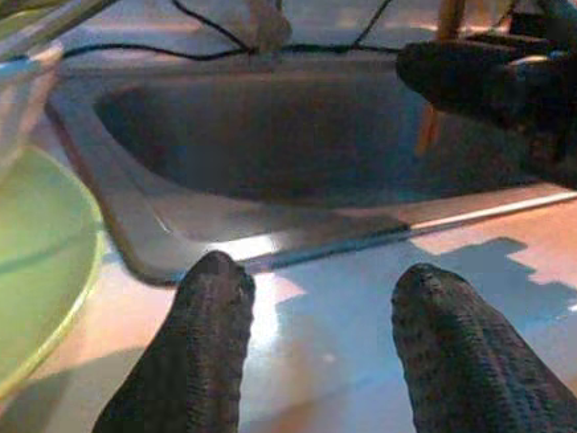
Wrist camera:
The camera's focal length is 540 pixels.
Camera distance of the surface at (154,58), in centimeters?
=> Approximately 58.6 cm
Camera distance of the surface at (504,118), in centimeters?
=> Approximately 18.2 cm
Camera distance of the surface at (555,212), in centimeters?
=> Approximately 26.6 cm
